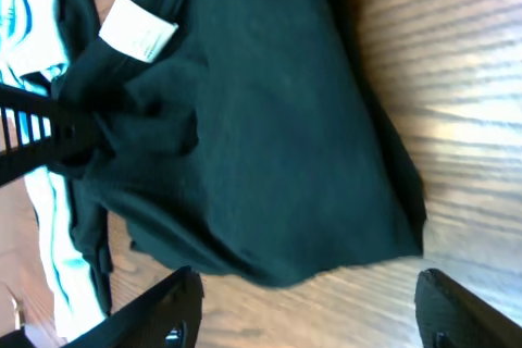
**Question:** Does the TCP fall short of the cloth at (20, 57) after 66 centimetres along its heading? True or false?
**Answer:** False

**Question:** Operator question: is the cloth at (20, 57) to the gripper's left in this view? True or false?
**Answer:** True

